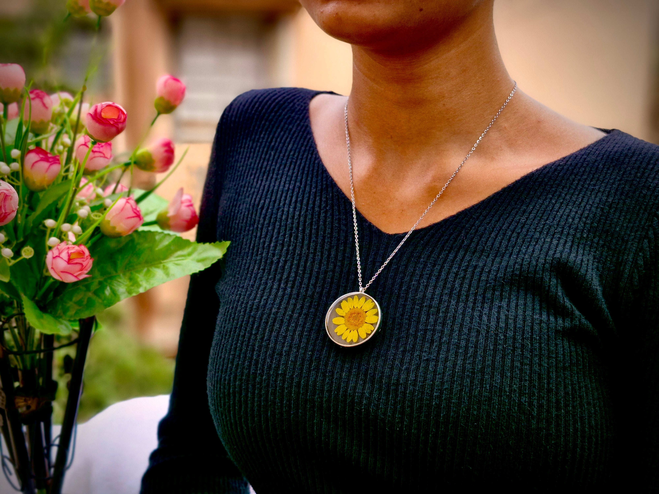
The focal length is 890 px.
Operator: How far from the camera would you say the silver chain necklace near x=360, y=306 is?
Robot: Roughly 62.0 centimetres.
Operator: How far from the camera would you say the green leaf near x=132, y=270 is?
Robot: Roughly 59.4 centimetres.
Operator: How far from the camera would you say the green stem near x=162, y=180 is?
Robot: Roughly 61.5 centimetres.
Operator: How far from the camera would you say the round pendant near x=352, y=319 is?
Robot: Roughly 61.6 centimetres.
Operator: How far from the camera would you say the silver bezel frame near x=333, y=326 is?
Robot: Roughly 62.2 centimetres.
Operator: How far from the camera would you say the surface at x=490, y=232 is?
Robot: Roughly 62.1 centimetres.
